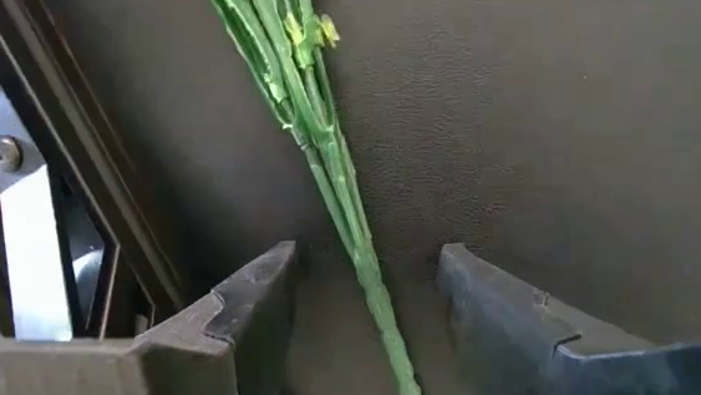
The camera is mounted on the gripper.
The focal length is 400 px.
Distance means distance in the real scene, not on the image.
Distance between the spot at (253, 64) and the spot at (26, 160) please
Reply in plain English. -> The spot at (253, 64) and the spot at (26, 160) are 5.6 cm apart.
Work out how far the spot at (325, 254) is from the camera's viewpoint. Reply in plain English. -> In camera coordinates, the spot at (325, 254) has a depth of 10.9 cm.
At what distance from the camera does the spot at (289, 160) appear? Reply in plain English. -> In this image, the depth of the spot at (289, 160) is roughly 10.5 cm.
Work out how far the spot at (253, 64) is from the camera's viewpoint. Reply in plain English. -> From the lens, the spot at (253, 64) is about 9.5 cm away.
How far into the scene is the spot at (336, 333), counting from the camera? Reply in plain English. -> Along the camera's viewing axis, the spot at (336, 333) is 11.4 cm out.
